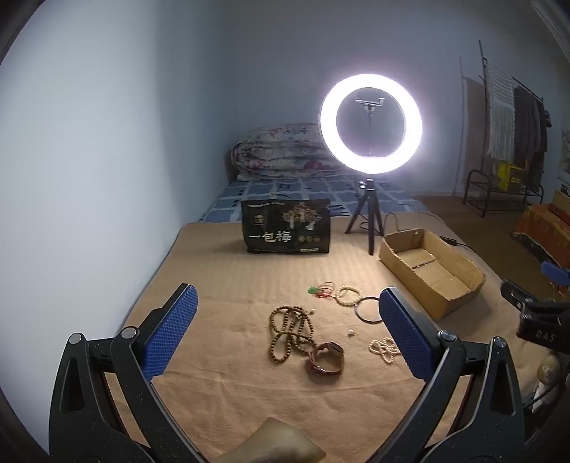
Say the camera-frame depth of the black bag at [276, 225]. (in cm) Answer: 57.9 centimetres.
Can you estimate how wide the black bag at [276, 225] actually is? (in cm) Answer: 14.3 centimetres.
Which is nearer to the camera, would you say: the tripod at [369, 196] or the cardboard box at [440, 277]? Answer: The cardboard box.
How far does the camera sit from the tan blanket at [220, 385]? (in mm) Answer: 267 millimetres.
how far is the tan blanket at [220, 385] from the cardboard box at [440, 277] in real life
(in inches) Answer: 20.9 inches.
